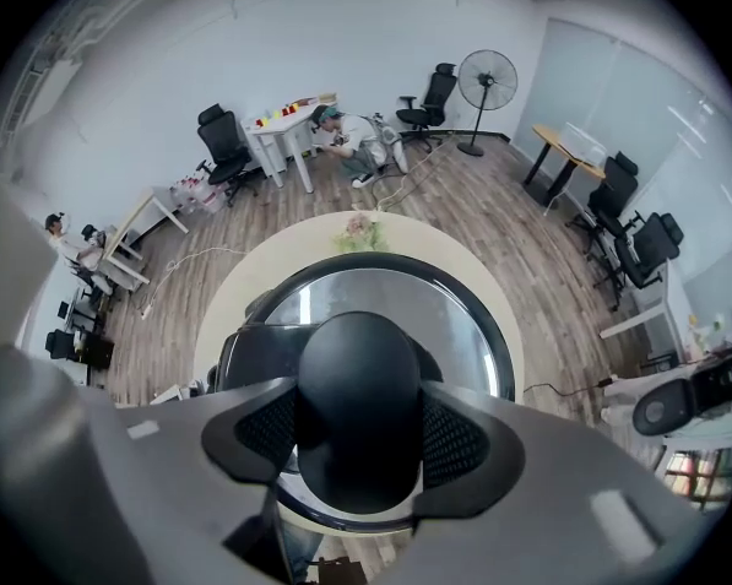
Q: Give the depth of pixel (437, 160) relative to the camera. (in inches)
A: 80.8 inches
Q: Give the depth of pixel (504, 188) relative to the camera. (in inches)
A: 70.2 inches
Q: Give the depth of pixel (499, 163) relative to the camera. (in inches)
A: 80.0 inches
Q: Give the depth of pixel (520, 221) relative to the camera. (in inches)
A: 61.1 inches
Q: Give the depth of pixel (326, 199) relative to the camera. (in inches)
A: 73.3 inches
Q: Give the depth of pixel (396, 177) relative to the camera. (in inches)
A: 75.2 inches
